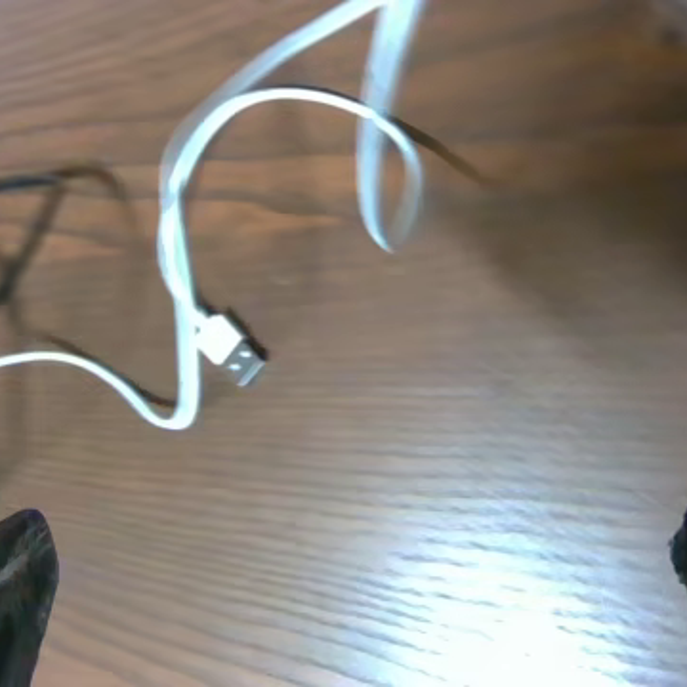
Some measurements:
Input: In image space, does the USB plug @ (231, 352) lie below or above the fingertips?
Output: above
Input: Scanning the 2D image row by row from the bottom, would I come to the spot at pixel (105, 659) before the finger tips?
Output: yes
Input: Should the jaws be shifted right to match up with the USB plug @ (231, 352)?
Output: no
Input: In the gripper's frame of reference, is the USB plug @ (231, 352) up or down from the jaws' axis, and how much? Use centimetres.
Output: down 2.7cm
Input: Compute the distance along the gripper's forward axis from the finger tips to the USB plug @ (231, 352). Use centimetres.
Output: 13.3cm
